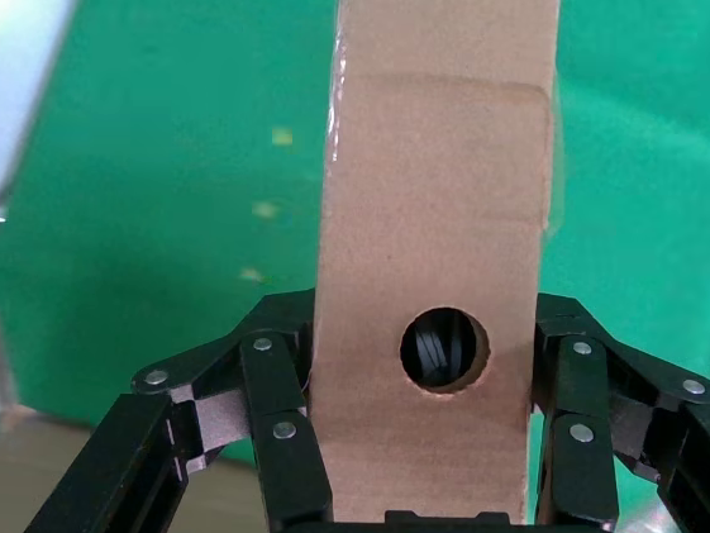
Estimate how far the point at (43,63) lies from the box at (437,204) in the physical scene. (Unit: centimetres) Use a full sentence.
In the real scene, the box at (437,204) and the point at (43,63) are separated by 45.3cm, point to point.
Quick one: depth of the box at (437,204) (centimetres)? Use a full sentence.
Relative to the camera, the box at (437,204) sits at a depth of 12.2cm.
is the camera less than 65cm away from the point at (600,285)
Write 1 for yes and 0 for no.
1
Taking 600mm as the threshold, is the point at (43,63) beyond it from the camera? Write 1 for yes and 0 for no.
0
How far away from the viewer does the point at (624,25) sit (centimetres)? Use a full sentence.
Seen from the camera, the point at (624,25) lies at a depth of 45.4cm.
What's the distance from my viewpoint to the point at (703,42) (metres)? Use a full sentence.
The estimated depth of the point at (703,42) from the camera is 0.455m.
